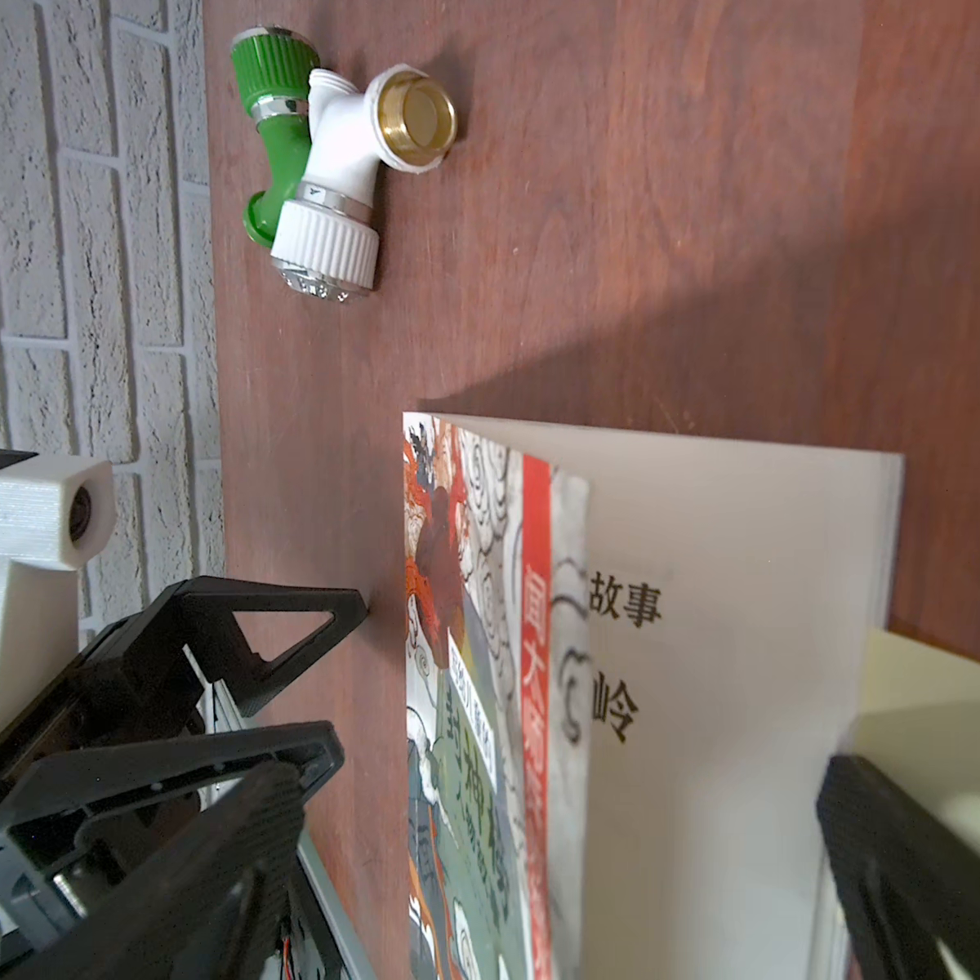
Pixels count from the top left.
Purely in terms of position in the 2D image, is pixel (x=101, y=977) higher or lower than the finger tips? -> In the 2D image, pixel (x=101, y=977) appears lower than the finger tips.
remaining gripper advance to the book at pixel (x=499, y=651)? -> Around 23 millimetres to go.
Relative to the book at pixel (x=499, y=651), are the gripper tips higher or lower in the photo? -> The gripper tips are lower in the photo.
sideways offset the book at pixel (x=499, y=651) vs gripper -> Close to 14 millimetres to the left.
